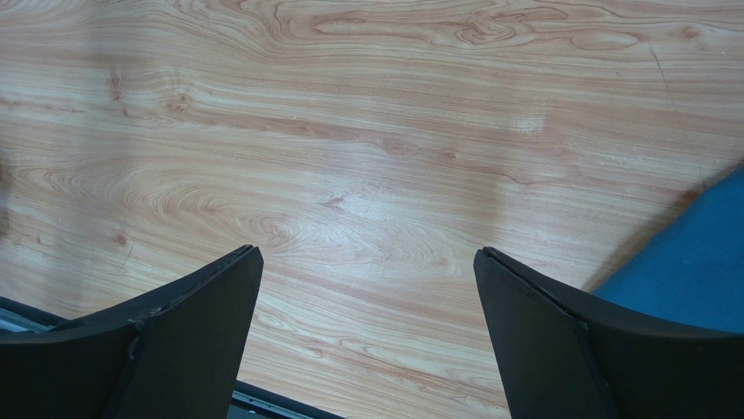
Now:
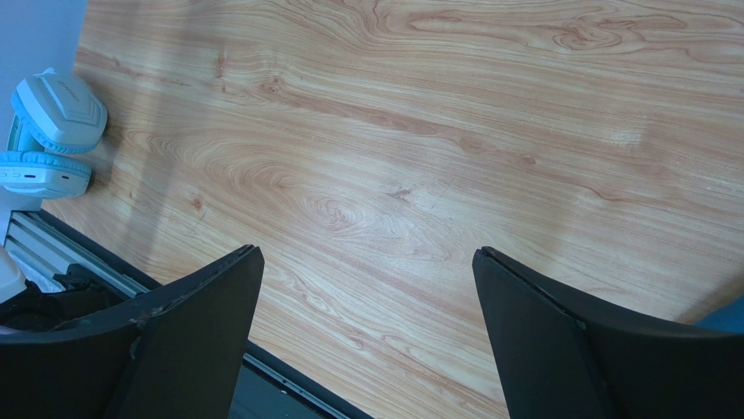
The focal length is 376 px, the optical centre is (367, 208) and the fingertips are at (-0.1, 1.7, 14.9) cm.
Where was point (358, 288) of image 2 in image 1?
[308, 299]
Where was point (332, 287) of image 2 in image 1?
[282, 303]
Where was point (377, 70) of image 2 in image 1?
[289, 79]
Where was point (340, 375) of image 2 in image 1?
[305, 385]
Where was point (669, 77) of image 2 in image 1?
[559, 65]
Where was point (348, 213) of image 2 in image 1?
[285, 228]
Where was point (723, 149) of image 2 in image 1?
[608, 128]
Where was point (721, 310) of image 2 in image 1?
[622, 268]
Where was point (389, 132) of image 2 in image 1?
[312, 141]
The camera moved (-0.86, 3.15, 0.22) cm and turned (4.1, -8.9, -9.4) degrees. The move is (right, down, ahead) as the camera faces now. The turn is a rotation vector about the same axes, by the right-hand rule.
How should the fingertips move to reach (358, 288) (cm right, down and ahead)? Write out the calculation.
Match in image 1: (308, 299)
Lens distortion: small
Without the rotation = (308, 299) rotated by (-4.1, 8.9, 9.4) degrees = (350, 320)
Shift in y = 320 - 288 = 32 px
Pixels from centre = 320 - 208 = 112 px
Depth = (focal length * move down - pixels from centre * move ahead) / shift = (376 * 3.15 - 112 * 0.22) / 32 = (1184.4 - 24.64) / 32 = 1159.76 / 32 = 36.2 cm
Right of the camera = (x - centre x) * depth / focal length = (358 - 367) * 36.2 / 376 = -0.9 cm
Down from the camera = (y - centre y) * depth / focal length = (288 - 208) * 36.2 / 376 = 7.7 cm
Offset = (right, down, depth) - fingertips = (-0.9, 7.7, 36.2) - (-0.1, 1.7, 14.9) = (-0.8, 6.0, 21.3) cm
Would closing now pinch that exact spot? no
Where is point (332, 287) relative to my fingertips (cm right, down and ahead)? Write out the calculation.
Match in image 1: (282, 303)
Lens distortion: small
Without the rotation = (282, 303) rotated by (-4.1, 8.9, 9.4) degrees = (324, 319)
Shift in y = 319 - 287 = 32 px
Pixels from centre = 319 - 208 = 111 px
Depth = (focal length * move down - pixels from centre * move ahead) / shift = (376 * 3.15 - 111 * 0.22) / 32 = (1184.4 - 24.42) / 32 = 1159.98 / 32 = 36.2 cm
Right of the camera = (x - centre x) * depth / focal length = (332 - 367) * 36.2 / 376 = -3.4 cm
Down from the camera = (y - centre y) * depth / focal length = (287 - 208) * 36.2 / 376 = 7.6 cm
Offset = (right, down, depth) - fingertips = (-3.4, 7.6, 36.2) - (-0.1, 1.7, 14.9) = (-3.3, 5.9, 21.3) cm
Would closing now pinch that exact spot? no
